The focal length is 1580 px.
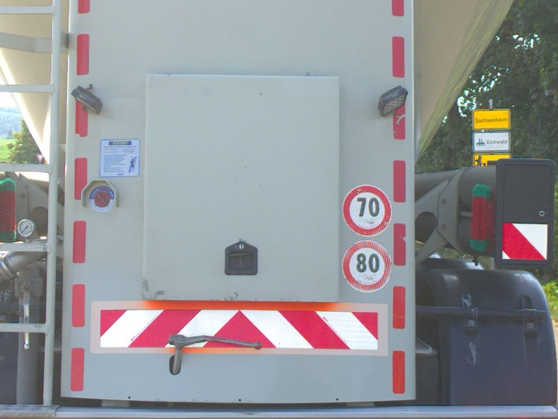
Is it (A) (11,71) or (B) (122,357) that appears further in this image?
(A) (11,71)

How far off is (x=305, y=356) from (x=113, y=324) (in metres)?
0.73

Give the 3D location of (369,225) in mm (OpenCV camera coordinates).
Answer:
(345, 59, 6001)

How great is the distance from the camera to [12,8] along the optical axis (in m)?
6.66

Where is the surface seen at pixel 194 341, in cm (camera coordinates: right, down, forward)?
(-31, 49, 585)

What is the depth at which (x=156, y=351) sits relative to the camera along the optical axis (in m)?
5.82

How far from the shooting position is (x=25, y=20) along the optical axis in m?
6.60

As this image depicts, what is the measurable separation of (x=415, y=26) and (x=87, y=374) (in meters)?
1.83

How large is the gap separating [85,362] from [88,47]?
121 cm

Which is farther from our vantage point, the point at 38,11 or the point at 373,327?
the point at 38,11

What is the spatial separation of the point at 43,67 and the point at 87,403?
156cm

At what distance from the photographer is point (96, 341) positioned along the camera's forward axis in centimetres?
604

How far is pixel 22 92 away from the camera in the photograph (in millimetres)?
6203

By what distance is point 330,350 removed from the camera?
588 centimetres

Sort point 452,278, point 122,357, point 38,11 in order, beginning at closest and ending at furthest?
point 122,357 < point 38,11 < point 452,278

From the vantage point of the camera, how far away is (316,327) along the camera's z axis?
586 centimetres

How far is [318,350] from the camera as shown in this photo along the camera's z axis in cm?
588

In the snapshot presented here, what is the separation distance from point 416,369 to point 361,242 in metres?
0.52

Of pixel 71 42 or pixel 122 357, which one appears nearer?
pixel 122 357

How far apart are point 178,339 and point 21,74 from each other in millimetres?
1906

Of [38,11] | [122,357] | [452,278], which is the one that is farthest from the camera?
[452,278]

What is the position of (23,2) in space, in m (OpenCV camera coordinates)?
(-1.07, -0.86, 6.60)

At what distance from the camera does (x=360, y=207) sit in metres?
5.95
